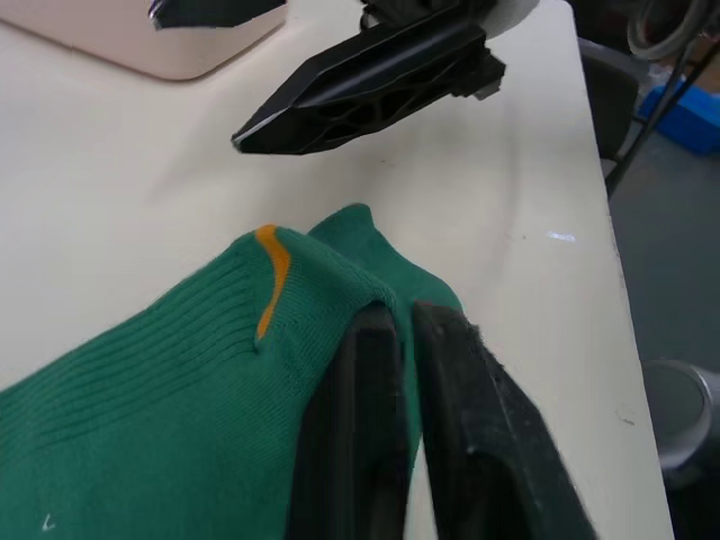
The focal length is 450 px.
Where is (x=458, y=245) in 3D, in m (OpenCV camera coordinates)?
(0.048, -0.012, 0.219)

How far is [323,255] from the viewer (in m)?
0.12

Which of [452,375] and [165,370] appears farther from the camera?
[165,370]

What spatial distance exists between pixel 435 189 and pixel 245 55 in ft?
0.59

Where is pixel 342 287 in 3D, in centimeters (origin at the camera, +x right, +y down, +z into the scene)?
(-0.4, 0.4, 10.9)

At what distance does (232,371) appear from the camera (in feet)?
0.40

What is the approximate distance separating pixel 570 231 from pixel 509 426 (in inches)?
8.10

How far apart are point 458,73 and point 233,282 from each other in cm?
9.6

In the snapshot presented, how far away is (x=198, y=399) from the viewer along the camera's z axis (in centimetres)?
11.9

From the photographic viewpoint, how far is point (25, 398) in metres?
0.12

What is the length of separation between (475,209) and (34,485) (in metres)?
0.21

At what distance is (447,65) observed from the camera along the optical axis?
13.3 centimetres

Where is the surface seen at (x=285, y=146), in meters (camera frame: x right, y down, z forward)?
(-0.022, -0.035, 0.127)

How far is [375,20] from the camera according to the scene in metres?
0.14

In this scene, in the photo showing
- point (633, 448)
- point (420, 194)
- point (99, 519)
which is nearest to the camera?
point (99, 519)

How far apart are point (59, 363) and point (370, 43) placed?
0.13m

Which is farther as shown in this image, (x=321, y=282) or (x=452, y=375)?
(x=321, y=282)

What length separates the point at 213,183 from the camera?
225 mm

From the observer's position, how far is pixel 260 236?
136 mm

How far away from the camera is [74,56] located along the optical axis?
286 mm

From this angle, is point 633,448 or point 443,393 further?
point 633,448

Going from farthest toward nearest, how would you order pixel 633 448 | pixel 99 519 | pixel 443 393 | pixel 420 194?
pixel 420 194 → pixel 633 448 → pixel 99 519 → pixel 443 393

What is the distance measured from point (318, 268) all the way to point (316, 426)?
0.06m
